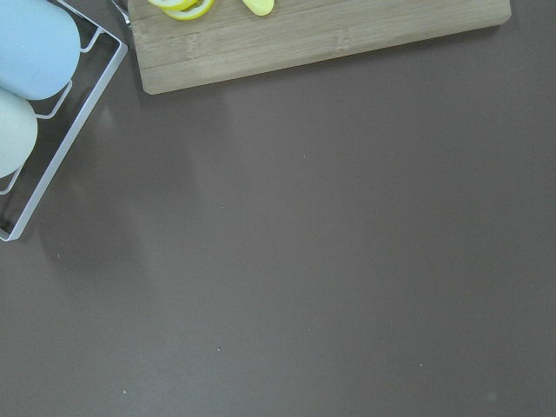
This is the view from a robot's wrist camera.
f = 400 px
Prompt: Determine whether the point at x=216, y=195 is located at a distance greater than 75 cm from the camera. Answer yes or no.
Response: no

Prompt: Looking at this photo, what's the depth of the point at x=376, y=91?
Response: 37.4 cm

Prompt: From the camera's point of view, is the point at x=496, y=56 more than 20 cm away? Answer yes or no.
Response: yes

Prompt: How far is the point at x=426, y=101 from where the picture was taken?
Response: 37.0 cm

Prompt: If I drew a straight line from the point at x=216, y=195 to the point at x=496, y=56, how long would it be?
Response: 28.6 cm

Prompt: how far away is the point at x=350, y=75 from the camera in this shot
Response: 37.5 cm

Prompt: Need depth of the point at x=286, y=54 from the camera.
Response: 36.2 cm

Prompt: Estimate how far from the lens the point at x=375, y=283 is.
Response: 38.7 cm

